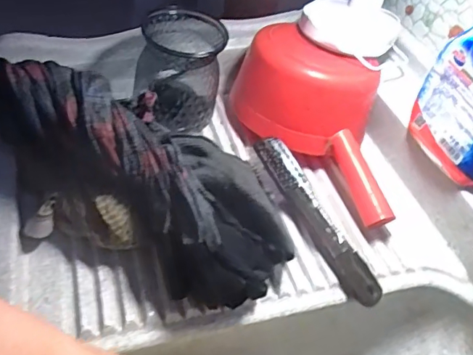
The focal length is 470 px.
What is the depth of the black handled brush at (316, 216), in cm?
51.7
